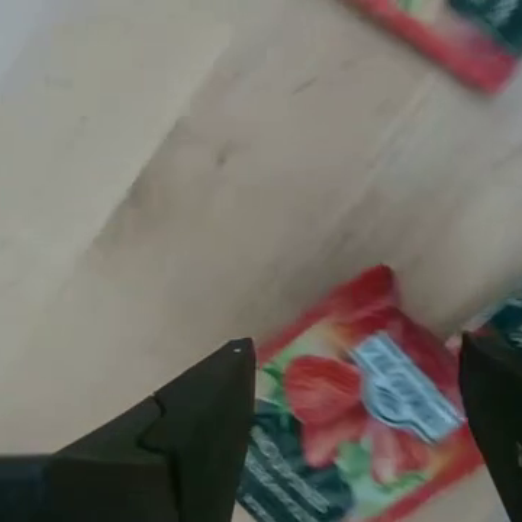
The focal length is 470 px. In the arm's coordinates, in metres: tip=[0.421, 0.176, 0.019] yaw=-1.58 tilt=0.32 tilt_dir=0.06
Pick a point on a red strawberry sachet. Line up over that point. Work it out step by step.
Red strawberry sachet: at (361, 447)
Spot straight below the gripper: (351, 341)
Offset right in the picture ≈ 0.002 m
Offset up in the picture ≈ -0.027 m
Picture right, in the arm's axes = (cos(yaw), sin(yaw)) = (cos(-1.58), sin(-1.58)) = (-0.009, -1.000)
Picture up, in the arm's axes = (-sin(yaw), cos(yaw)) = (1.000, -0.009)
Move = offset right · picture right + offset up · picture up = 0.002 · (-0.009, -1.000) + (-0.027) · (1.000, -0.009) = (-0.027, -0.002) m
New position = tip + move = (0.421, 0.176) + (-0.027, -0.002) = (0.394, 0.174) m
Distance to move = √((-0.027)² + (-0.002)²) = 0.027 m
Already lined up (within 0.02 m)? 0.027 ≥ 0.02, so no
